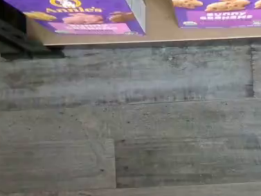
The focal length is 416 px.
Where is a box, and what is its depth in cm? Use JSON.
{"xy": [66, 5], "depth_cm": 48.1}
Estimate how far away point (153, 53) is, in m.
0.713
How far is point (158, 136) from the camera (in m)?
0.708
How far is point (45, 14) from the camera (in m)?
0.517
